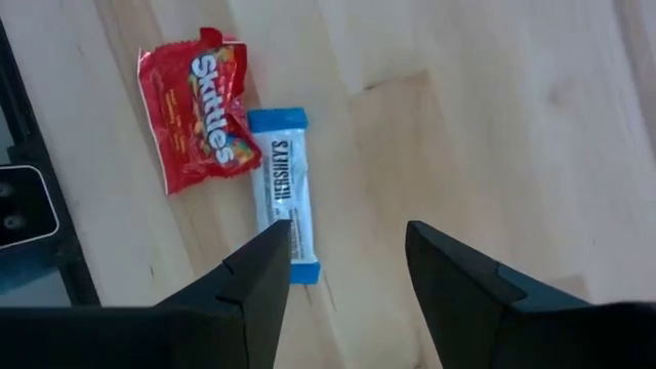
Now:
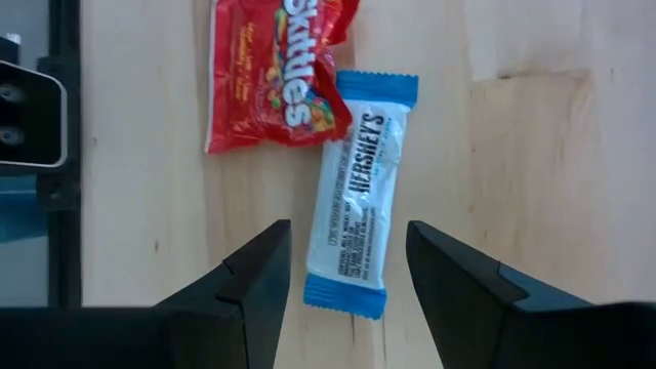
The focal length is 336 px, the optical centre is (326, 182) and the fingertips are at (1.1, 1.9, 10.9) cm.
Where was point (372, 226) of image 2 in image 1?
[297, 220]
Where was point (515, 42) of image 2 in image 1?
[371, 57]
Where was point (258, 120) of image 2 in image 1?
[198, 163]
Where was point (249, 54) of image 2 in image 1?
[177, 114]
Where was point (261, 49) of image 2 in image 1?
[185, 109]
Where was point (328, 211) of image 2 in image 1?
[266, 218]
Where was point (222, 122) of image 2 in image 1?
[173, 168]
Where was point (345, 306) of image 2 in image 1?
[297, 280]
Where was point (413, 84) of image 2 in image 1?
[301, 114]
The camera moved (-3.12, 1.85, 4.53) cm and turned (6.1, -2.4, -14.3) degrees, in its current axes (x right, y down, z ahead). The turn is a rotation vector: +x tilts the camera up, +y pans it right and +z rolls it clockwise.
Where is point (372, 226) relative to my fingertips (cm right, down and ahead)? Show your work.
Same point in image 1: (297, 220)
Lens distortion: small
With the camera's turn undone = (297, 220) rotated by (-6.1, 2.4, 14.3) degrees = (298, 249)
Shift in x = 298 - 372 = -74 px
Pixels from centre = 298 - 326 = -28 px
Depth = (focal length * move right - pixels from centre * move ahead) / shift = (336 * (-3.12) - (-28) * 4.53) / (-74) = (-1048.32 - (-126.84)) / (-74) = -921.48 / (-74) = 12.5 cm
Right of the camera = (x - centre x) * depth / focal length = (372 - 326) * 12.5 / 336 = 1.7 cm
Down from the camera = (y - centre y) * depth / focal length = (226 - 182) * 12.5 / 336 = 1.6 cm
From the fingertips = (right, down, depth) - fingertips = (1.7, 1.6, 12.5) - (1.1, 1.9, 10.9) = (0.6, -0.3, 1.6) cm
Between the fingers? no
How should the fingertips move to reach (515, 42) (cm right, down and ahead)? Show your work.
Same point in image 1: (371, 57)
Lens distortion: small
With the camera's turn undone = (371, 57) rotated by (-6.1, 2.4, 14.3) degrees = (408, 111)
Shift in x = 408 - 515 = -107 px
Pixels from centre = 408 - 326 = 82 px
Depth = (focal length * move right - pixels from centre * move ahead) / shift = (336 * (-3.12) - 82 * 4.53) / (-107) = (-1048.32 - 371.46) / (-107) = -1419.78 / (-107) = 13.3 cm
Right of the camera = (x - centre x) * depth / focal length = (515 - 326) * 13.3 / 336 = 7.5 cm
Down from the camera = (y - centre y) * depth / focal length = (42 - 182) * 13.3 / 336 = -5.5 cm
From the fingertips = (right, down, depth) - fingertips = (7.5, -5.5, 13.3) - (1.1, 1.9, 10.9) = (6.4, -7.4, 2.4) cm
Between the fingers? no
